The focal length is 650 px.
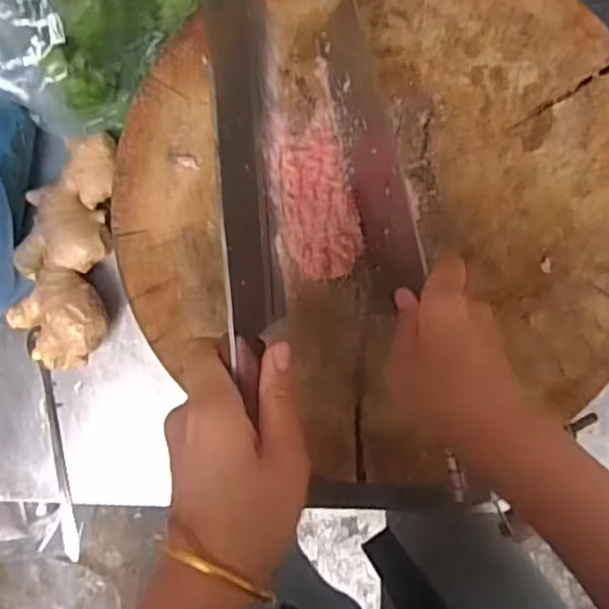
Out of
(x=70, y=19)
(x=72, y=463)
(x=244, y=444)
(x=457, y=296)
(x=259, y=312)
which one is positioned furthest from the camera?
(x=72, y=463)

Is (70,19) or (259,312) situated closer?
(259,312)

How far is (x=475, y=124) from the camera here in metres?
0.482

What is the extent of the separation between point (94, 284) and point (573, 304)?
14.63 inches

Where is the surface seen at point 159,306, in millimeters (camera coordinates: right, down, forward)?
(-108, -1, 487)

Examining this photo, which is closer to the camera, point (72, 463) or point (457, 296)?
point (457, 296)

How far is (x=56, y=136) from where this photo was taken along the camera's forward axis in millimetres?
531

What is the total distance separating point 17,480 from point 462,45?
49.7 centimetres

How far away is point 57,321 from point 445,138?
0.328m

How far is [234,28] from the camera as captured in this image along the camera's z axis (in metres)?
0.312

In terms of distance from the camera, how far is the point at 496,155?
0.483m

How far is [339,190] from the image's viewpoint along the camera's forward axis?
469mm

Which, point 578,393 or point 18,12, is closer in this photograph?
point 18,12

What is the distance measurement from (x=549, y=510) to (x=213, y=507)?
6.61 inches

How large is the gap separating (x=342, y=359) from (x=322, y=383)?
2.3 centimetres

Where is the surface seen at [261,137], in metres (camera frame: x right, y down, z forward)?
(-0.023, -0.092, 0.347)

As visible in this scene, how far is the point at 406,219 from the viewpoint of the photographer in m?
0.405

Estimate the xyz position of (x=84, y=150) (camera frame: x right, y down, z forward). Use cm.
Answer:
(-17.2, -12.2, 49.9)

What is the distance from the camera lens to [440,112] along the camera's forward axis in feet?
1.581

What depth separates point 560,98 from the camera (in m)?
0.477

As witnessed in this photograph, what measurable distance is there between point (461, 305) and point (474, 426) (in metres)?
0.067

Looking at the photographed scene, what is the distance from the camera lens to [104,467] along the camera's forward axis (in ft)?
1.834

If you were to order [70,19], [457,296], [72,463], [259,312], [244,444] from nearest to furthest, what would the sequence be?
1. [244,444]
2. [259,312]
3. [457,296]
4. [70,19]
5. [72,463]
